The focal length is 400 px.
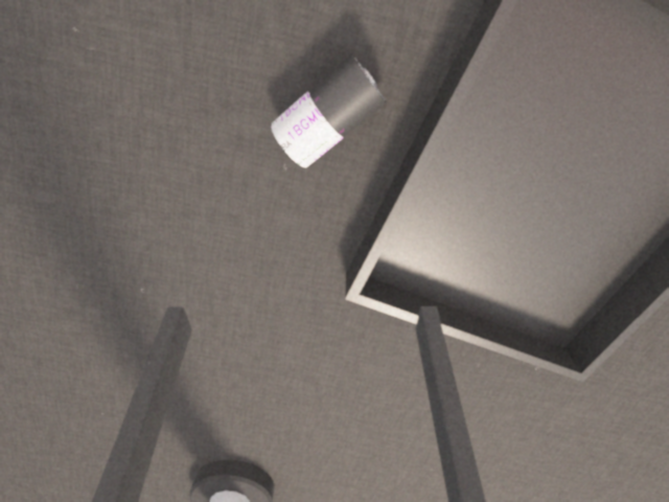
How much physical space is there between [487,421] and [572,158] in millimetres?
262

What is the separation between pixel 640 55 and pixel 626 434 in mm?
355

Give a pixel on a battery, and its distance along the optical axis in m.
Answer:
[327, 112], 0.223 m

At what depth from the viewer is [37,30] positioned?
0.235 metres

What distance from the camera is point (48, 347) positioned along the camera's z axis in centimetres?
35.8

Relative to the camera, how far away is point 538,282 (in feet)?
1.018

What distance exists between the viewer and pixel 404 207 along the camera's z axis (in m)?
0.251

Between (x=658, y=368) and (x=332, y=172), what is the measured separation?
0.336 metres

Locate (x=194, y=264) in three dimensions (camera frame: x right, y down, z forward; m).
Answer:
(-0.108, 0.010, 0.312)

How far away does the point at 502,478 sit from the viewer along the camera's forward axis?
0.439m

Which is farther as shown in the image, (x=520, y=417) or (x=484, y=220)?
(x=520, y=417)

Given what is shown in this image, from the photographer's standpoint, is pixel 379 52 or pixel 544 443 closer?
pixel 379 52

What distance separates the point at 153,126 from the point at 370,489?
42.9 cm

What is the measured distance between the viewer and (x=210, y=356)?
0.359 m

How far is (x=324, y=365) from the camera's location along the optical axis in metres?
0.362

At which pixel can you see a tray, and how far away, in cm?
(535, 186), 27.2 cm

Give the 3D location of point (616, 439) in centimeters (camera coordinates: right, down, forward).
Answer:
(28.1, 18.8, 40.3)

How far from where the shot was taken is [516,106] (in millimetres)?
247

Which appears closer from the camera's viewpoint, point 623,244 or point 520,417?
point 623,244
